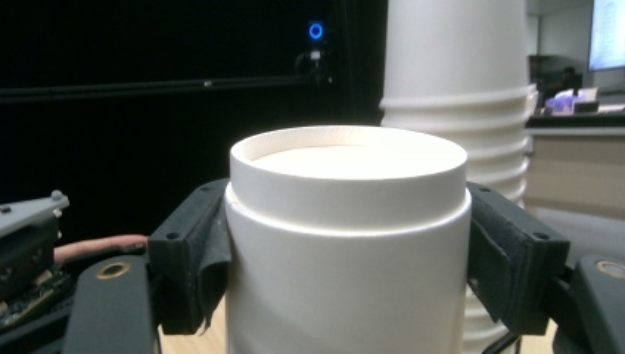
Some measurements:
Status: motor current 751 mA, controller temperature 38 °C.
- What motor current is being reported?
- 751 mA
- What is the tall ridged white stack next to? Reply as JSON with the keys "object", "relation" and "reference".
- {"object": "tall ridged white stack", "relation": "next to", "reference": "white cup-like object between the gripper jaws"}
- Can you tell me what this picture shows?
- A robot gripper's dark jaws are on either side of a white cup-like object, with a tall ridged white stack behind it, a black backdrop on the left and part of a room on the right.
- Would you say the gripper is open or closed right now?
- The gripper is partly open, with its jaws on either side of a white cup-like object.
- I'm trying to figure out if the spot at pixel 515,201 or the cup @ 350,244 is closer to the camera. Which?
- The cup @ 350,244.
